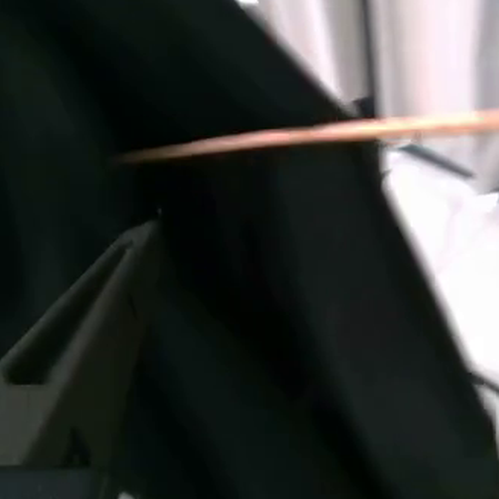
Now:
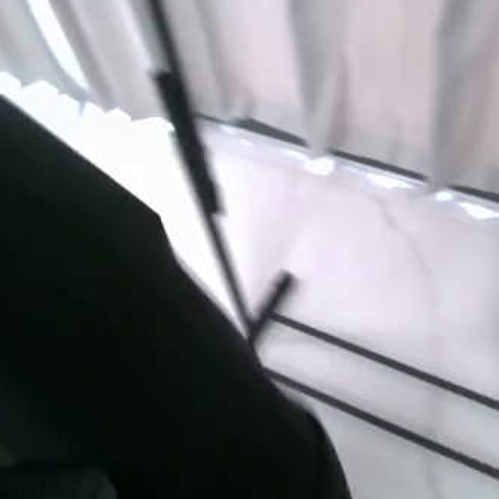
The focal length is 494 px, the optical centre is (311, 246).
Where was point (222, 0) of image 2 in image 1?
[412, 35]
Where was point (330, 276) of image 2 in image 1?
[478, 310]
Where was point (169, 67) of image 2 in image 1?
[369, 98]
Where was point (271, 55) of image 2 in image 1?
[451, 89]
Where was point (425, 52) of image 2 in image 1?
out of view
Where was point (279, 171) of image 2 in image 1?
[440, 200]
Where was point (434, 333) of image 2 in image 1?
out of view
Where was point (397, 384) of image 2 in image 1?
out of view
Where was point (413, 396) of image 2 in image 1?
out of view
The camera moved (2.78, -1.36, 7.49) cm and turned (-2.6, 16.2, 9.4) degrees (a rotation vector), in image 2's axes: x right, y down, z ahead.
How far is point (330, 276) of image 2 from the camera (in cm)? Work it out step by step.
Same point in image 1: (478, 310)
Lens distortion: small
Corrected for the turn = (478, 310) rotated by (2.6, -16.2, -9.4) degrees = (338, 269)
Shift in x = 338 - 330 = 8 px, too small to triangulate
Depth ≈ 134.9 cm
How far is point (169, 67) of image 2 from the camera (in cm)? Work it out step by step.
Same point in image 1: (369, 98)
Lens distortion: small
Corrected for the turn = (369, 98) rotated by (2.6, -16.2, -9.4) degrees = (201, 75)
Shift in x = 201 - 169 = 32 px
Pixels from centre = 201 - 311 = -110 px
Depth = (focal length × move right - pixels from centre × move ahead) / shift = (494 × 2.78 - (-110) × 7.49) / 32 = (1373.32 - (-823.9)) / 32 = 2197.22 / 32 = 68.7 cm
